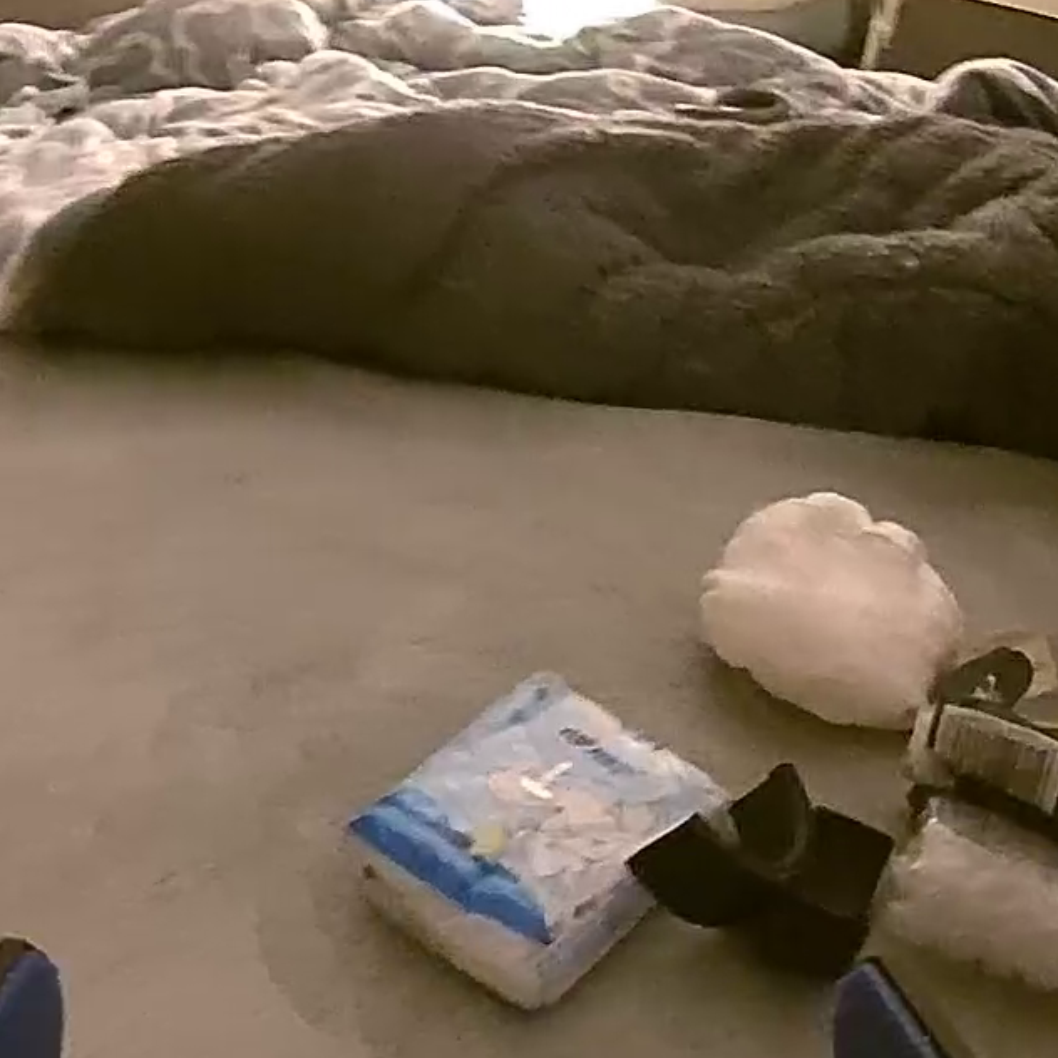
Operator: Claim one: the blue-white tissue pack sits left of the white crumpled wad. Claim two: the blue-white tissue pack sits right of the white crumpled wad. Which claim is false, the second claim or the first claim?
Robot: the second claim
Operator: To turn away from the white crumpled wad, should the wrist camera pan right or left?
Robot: left
